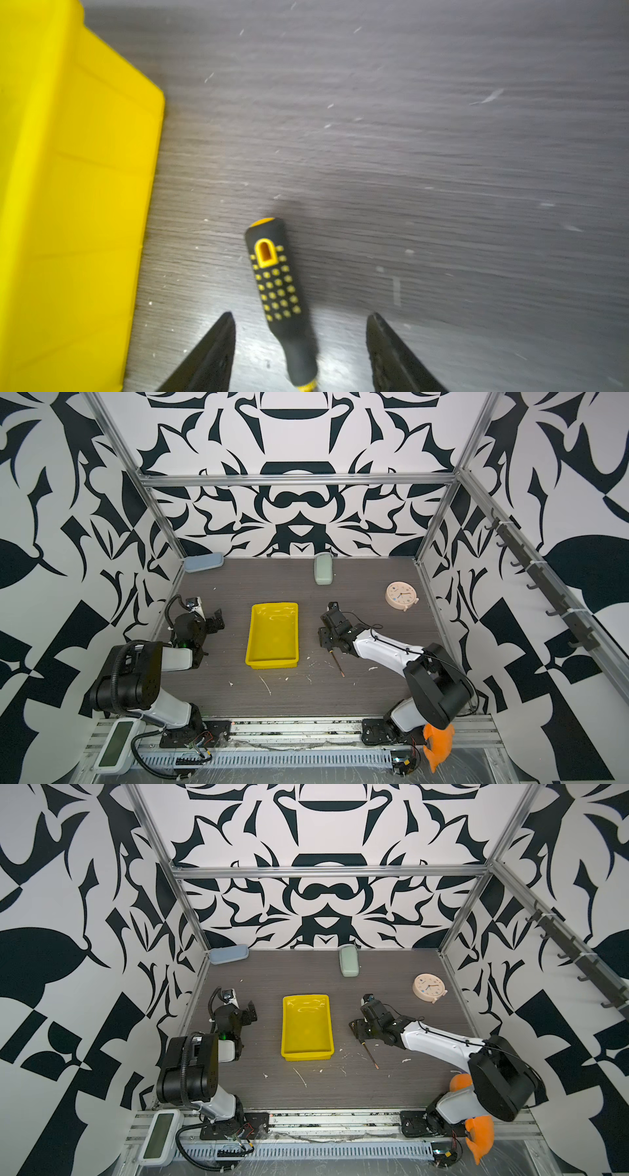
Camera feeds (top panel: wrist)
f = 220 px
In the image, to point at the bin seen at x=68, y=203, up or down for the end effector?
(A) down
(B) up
B
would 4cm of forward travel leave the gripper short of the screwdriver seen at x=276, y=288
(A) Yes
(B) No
B
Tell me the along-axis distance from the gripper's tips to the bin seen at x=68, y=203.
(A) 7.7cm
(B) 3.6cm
B
